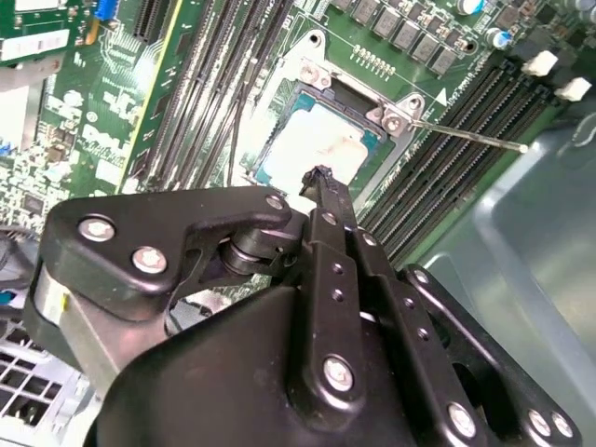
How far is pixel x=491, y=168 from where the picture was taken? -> About 0.193 metres.
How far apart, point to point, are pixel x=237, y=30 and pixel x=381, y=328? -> Looks like 0.141 metres.
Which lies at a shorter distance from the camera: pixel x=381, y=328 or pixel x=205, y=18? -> Pixel x=381, y=328 sits closer.
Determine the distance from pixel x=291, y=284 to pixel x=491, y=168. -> My estimate is 0.146 metres.
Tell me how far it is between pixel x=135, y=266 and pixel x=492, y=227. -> Estimated: 0.178 metres.
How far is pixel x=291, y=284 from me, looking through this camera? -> Maybe 0.100 metres.
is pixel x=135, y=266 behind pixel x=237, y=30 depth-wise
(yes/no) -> No.
